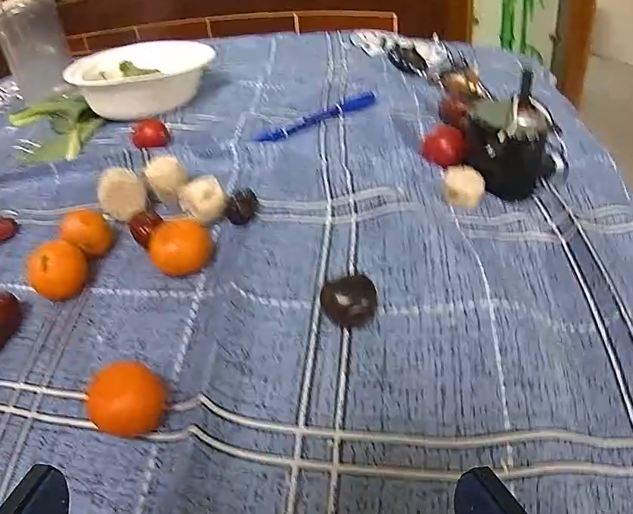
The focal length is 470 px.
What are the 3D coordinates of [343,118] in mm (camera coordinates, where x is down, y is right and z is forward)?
(-122, 25, 397)

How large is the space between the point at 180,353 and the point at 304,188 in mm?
148

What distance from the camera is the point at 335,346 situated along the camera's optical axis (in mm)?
216

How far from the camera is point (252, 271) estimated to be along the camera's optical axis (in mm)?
255

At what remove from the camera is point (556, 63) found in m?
0.90

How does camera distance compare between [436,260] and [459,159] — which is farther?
[459,159]

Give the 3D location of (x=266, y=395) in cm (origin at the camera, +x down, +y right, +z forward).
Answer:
(6.0, -2.1, 19.6)

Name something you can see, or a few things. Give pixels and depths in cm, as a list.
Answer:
- dark round fruit [348,301]: 21.7 cm

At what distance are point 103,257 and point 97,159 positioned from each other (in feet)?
0.39

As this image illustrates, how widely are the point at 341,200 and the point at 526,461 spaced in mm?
194

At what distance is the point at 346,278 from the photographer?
22.4 cm

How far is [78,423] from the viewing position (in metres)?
0.18

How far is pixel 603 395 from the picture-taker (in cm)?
18.3

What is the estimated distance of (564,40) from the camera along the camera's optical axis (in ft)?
2.67

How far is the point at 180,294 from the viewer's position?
24.5 centimetres

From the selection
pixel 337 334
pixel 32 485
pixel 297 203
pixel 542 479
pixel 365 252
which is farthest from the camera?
pixel 297 203

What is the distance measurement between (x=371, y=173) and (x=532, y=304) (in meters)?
0.15

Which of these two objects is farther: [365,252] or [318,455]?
[365,252]
